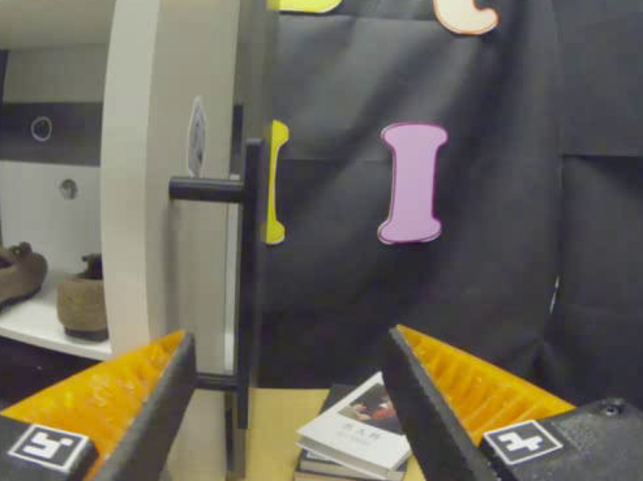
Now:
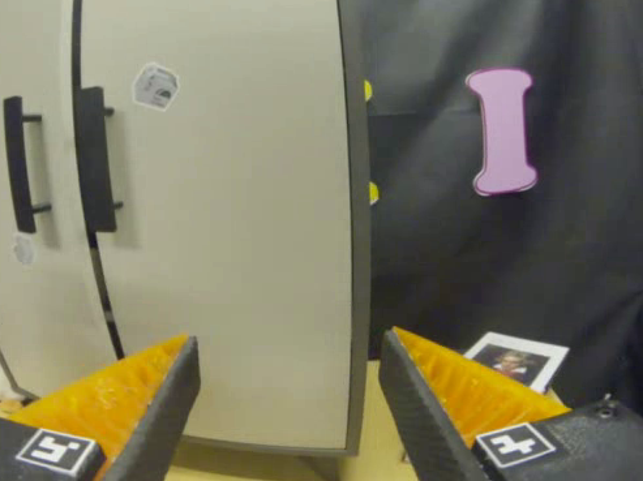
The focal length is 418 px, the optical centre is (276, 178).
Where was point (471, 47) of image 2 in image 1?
[393, 99]
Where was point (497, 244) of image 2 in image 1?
[394, 290]
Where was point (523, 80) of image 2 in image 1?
[439, 136]
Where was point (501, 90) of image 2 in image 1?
[415, 145]
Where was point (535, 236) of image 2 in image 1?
[433, 284]
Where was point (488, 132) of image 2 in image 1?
[397, 183]
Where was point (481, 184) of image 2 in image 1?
[385, 233]
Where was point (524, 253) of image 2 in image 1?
[422, 300]
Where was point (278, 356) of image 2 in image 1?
hidden
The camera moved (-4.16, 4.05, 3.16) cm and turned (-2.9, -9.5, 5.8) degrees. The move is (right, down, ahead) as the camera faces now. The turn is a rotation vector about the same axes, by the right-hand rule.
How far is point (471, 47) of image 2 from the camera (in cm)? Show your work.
In image 1: (393, 99)
Lens distortion: too large to triangulate
Depth by eye ≈ 71.6 cm
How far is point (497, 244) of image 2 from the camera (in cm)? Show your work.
In image 1: (394, 290)
Lens distortion: too large to triangulate
Depth by eye ≈ 75.1 cm
